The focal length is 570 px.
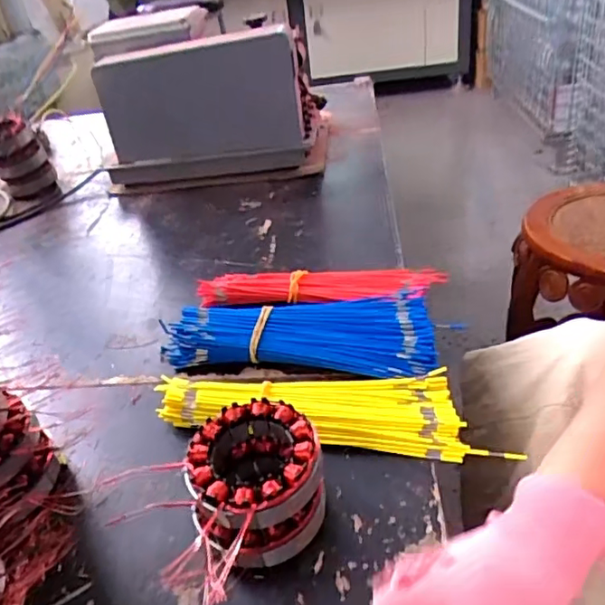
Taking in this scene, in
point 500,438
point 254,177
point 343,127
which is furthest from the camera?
point 343,127

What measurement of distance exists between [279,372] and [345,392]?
7.4cm

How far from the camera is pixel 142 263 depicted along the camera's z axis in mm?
711

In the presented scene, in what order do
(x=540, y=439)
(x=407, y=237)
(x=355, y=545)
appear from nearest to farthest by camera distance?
(x=355, y=545)
(x=540, y=439)
(x=407, y=237)

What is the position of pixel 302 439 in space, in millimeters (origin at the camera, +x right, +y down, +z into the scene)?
(0, 90, 379)

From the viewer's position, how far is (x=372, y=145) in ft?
3.138

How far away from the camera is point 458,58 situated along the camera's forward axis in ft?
8.467

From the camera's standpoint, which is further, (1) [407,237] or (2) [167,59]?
(1) [407,237]

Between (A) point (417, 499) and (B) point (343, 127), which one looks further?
(B) point (343, 127)

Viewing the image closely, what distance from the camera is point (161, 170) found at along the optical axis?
87.8cm

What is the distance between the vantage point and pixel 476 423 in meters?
0.582

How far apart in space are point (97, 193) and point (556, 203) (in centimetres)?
80.9

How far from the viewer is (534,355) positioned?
0.542m

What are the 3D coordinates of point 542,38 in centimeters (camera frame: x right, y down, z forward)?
(78.9, -87.1, 188.8)

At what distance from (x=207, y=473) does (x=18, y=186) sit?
746 mm

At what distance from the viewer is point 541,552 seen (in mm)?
259

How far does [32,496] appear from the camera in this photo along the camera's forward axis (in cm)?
41.4

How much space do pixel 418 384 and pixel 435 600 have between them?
0.737 ft

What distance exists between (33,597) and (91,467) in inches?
4.06

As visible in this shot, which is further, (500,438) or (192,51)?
(192,51)

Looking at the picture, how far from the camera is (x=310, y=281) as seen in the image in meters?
0.599

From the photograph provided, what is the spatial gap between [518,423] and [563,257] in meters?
0.507

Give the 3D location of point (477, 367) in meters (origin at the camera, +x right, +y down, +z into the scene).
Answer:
(0.182, 0.068, 0.605)
